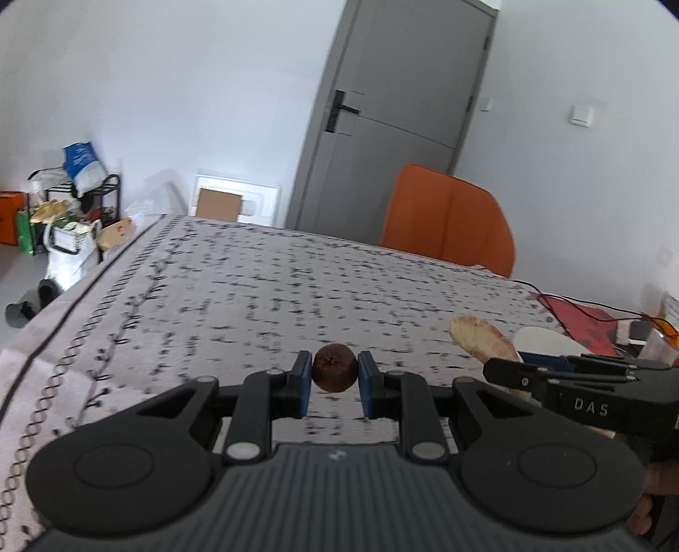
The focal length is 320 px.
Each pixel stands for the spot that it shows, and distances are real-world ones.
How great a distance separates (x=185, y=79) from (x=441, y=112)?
1412mm

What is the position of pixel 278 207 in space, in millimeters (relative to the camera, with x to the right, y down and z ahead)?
(-321, -417, 1670)

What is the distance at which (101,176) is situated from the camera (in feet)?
4.195

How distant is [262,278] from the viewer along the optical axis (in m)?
0.350

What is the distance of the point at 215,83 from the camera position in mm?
1288

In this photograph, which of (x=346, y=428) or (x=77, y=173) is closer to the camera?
(x=346, y=428)

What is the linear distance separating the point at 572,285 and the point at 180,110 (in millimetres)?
1931

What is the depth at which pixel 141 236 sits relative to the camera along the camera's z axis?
14.25 inches

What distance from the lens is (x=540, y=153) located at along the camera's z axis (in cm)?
105.7

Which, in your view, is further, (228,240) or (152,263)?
(228,240)

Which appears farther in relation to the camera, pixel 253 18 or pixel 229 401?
pixel 253 18

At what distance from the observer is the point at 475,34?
1294 millimetres

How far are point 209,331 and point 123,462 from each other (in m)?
0.210

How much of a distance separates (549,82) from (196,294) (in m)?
1.562

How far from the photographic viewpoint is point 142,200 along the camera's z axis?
1.318 meters

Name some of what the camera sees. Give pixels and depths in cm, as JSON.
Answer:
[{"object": "patterned tabletop", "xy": [254, 288], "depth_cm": 32.6}, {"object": "small brown fruit", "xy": [334, 367], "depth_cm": 13.1}]

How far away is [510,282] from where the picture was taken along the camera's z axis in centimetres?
58.7

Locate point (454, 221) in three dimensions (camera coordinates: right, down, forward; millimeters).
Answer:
(338, -183, 858)
